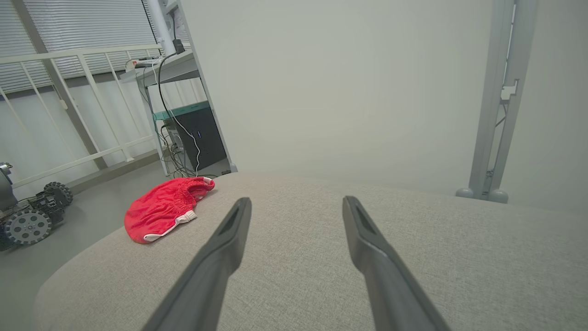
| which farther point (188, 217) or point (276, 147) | point (276, 147) |
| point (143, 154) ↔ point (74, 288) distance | 84in |
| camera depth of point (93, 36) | 68in |
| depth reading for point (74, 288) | 13in |
